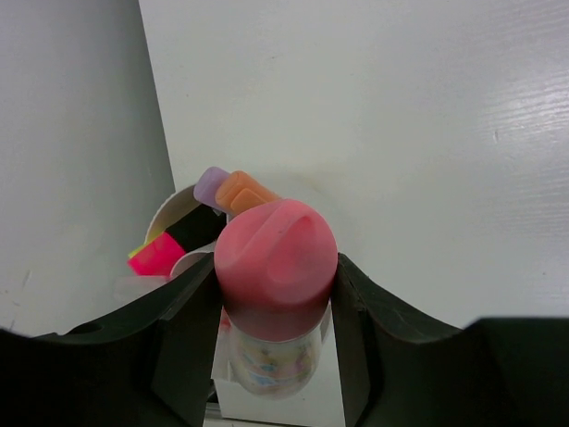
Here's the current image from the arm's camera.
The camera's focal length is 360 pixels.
How far off is point 256,324 from whoever took this picture?
Answer:
About 119 millimeters from the camera.
How far off is point 114,383 from whoever took this picture?
Answer:
About 58 millimeters from the camera.
How far off is point 179,187 from whoever took this picture?
Answer:
About 363 millimeters from the camera.
How far off is point 156,357 from whoever took this picture?
Answer:
About 75 millimeters from the camera.
How far off is point 462,113 from whoever took this picture?
Answer:
About 261 millimeters from the camera.
How far off is point 92,332 from whoever took this picture?
Answer:
About 70 millimeters from the camera.
